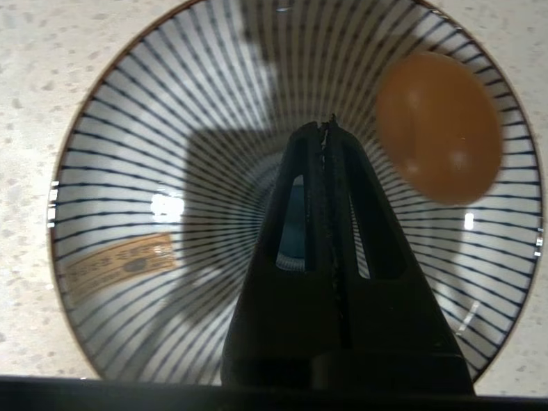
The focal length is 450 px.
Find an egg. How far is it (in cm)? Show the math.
Pixel: (434, 109)
Edges: (399, 60), (481, 196)
Size in pixels = √((481 − 399)² + (196 − 60)²) = 159 px
Physical size ≈ 5.8 cm
Depth = focal length × physical size ÷ size in pixels = 450 × 5.8 ÷ 159 = 16.4 cm
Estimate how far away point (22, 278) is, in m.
0.18
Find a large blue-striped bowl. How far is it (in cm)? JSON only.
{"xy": [265, 58], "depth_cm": 17.2}
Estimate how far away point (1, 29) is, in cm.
16.9
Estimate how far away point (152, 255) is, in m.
0.17
